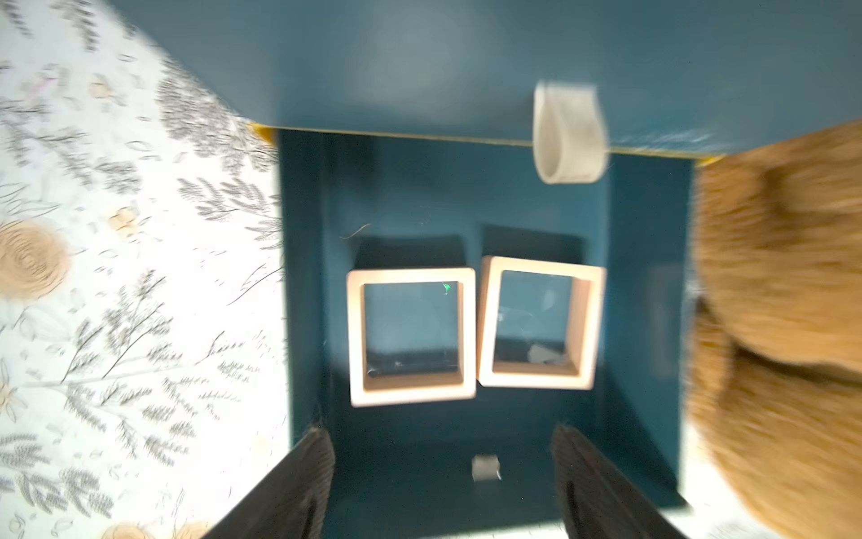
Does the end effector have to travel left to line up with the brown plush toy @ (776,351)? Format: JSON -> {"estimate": false}
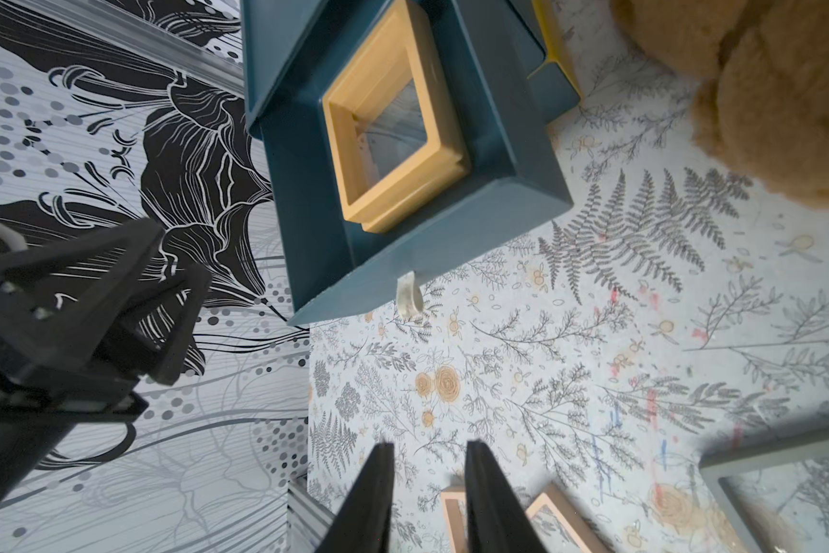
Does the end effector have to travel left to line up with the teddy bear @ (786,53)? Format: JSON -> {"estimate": false}
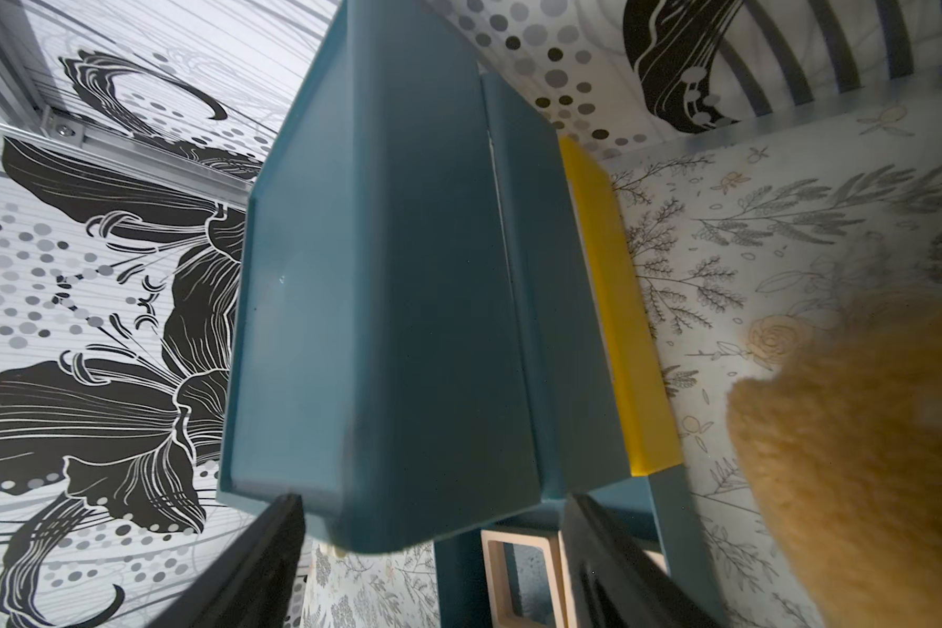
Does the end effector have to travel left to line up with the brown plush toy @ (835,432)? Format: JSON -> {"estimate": false}
